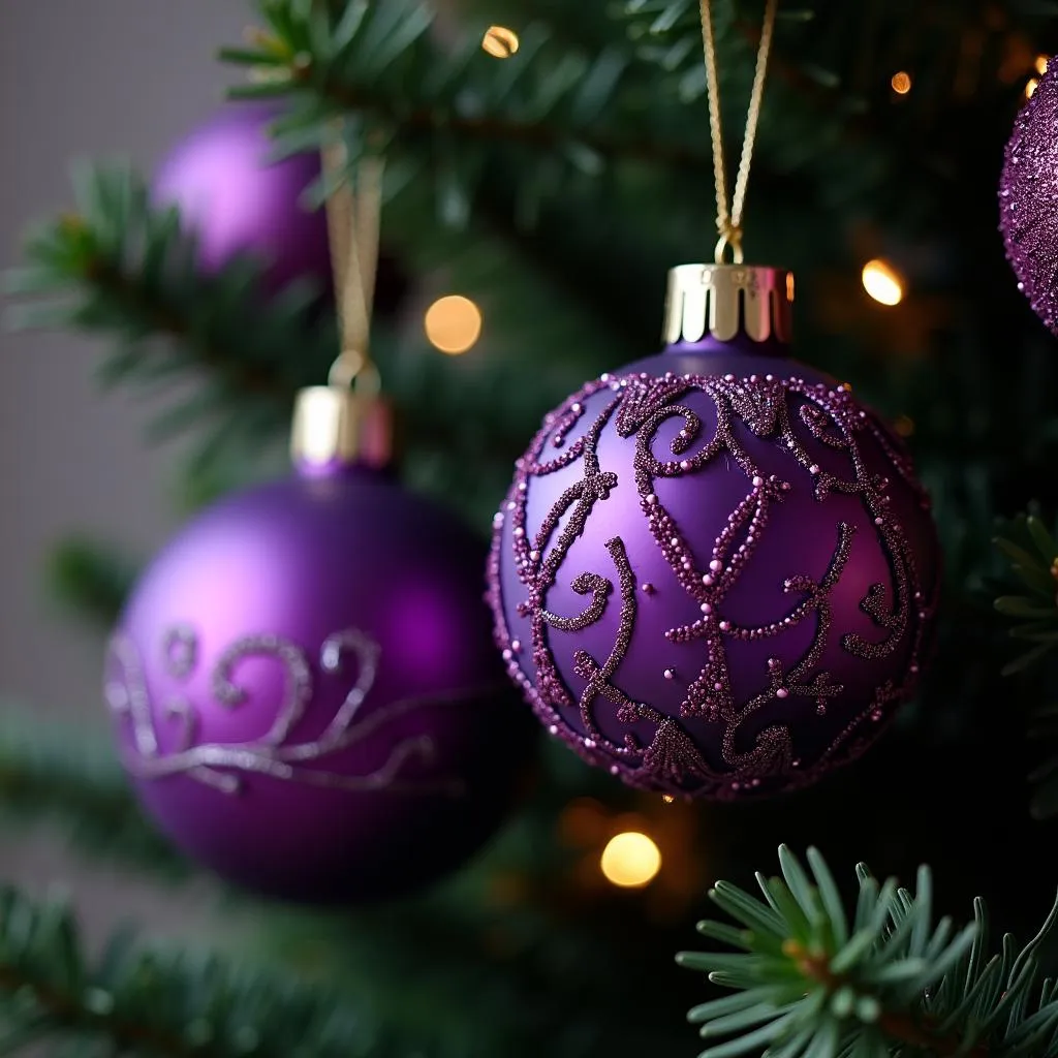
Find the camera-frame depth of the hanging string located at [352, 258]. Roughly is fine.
0.38 m
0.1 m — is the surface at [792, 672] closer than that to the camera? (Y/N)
N
